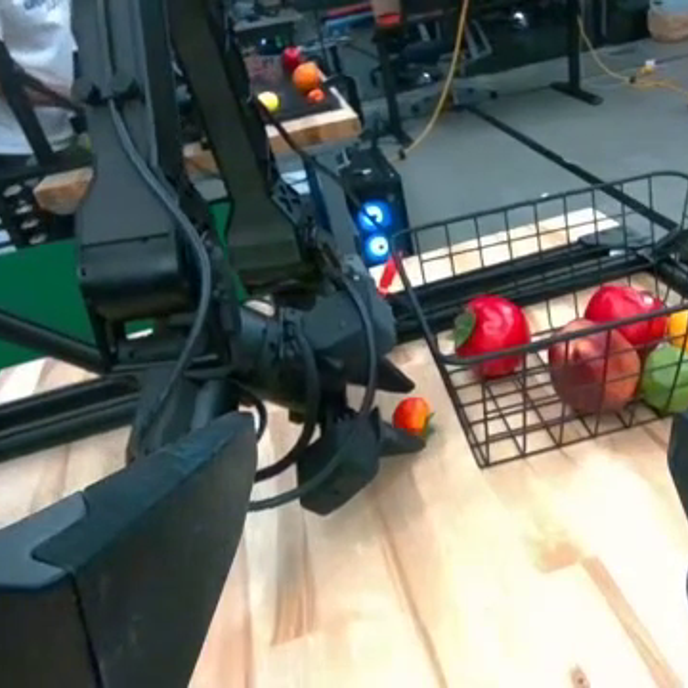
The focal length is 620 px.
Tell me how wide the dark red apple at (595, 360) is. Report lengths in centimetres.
Around 7 cm, I'd say.
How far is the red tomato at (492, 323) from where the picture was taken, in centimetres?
Looks like 53 cm.
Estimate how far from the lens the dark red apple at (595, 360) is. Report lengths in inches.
The dark red apple at (595, 360) sits about 18 in away.
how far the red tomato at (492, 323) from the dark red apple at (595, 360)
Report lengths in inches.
Straight line: 4 in.
